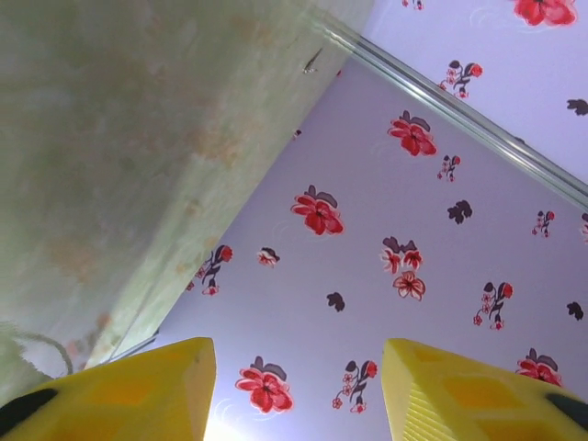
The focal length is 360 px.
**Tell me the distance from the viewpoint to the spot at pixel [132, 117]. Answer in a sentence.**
From the lens, the spot at pixel [132, 117] is about 18.6 cm away.

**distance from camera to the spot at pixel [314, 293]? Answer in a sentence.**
Relative to the camera, the spot at pixel [314, 293] sits at a depth of 73.3 cm.

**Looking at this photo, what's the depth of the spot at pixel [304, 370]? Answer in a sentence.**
The camera is separated from the spot at pixel [304, 370] by 71.2 cm.

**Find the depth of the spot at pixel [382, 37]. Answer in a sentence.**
In this image, the depth of the spot at pixel [382, 37] is roughly 75.1 cm.

